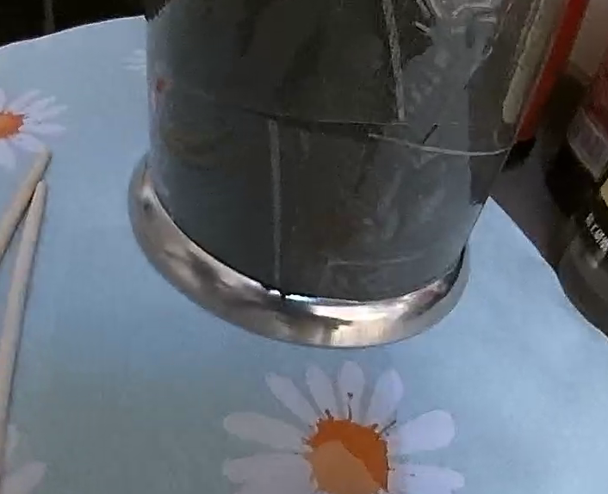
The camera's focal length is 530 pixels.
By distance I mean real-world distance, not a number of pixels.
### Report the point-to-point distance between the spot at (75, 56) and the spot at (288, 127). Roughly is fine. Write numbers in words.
Nineteen centimetres.

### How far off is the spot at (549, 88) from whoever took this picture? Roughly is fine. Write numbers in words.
Twenty-one centimetres.

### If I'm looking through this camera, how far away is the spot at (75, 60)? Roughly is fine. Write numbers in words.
Twenty-four centimetres.

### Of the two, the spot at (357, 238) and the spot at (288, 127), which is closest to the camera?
The spot at (288, 127).

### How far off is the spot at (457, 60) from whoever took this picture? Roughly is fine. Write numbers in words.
Ten centimetres.

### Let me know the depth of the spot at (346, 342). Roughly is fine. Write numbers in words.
Fifteen centimetres.

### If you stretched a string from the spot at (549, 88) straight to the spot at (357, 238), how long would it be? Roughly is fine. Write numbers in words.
Fifteen centimetres.

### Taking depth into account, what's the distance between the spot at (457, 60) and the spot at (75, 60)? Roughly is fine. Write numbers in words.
Twenty-one centimetres.

